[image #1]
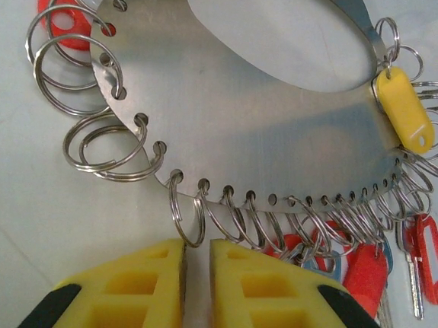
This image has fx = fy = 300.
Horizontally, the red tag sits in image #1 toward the right.
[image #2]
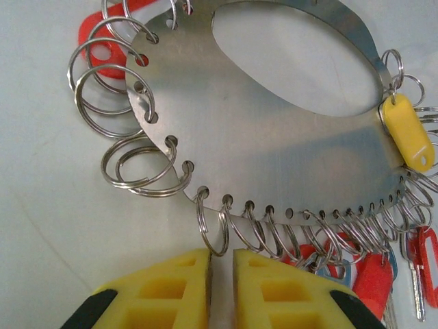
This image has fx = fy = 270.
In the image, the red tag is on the right.
